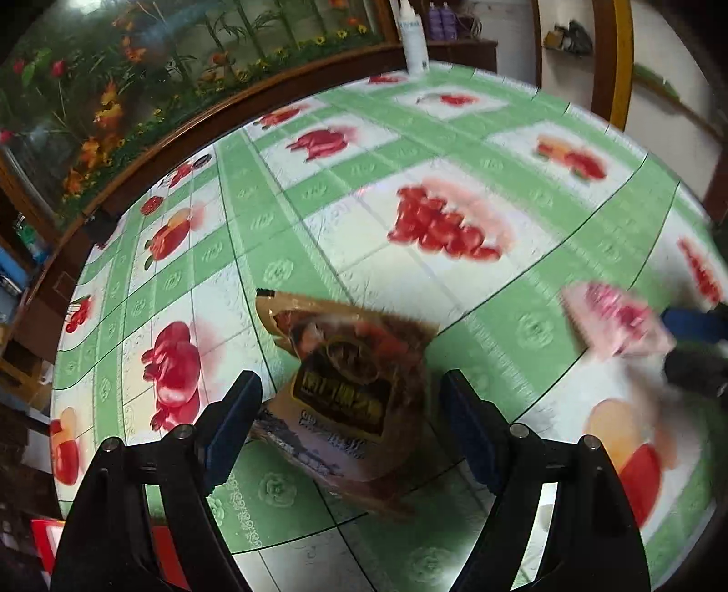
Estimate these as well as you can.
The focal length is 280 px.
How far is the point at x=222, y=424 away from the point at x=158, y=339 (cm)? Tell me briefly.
The 3D distance between the point at x=222, y=424 and the point at x=158, y=339 comes to 15.9 centimeters.
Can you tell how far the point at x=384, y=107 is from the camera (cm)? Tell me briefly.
Along the camera's viewing axis, the point at x=384, y=107 is 32.3 centimeters out.
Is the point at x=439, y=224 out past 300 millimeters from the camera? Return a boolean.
False
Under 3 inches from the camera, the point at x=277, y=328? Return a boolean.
False
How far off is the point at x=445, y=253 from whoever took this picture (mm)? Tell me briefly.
Along the camera's viewing axis, the point at x=445, y=253 is 164 millimeters out.
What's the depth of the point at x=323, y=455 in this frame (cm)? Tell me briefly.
Seen from the camera, the point at x=323, y=455 lies at a depth of 8.9 centimeters.
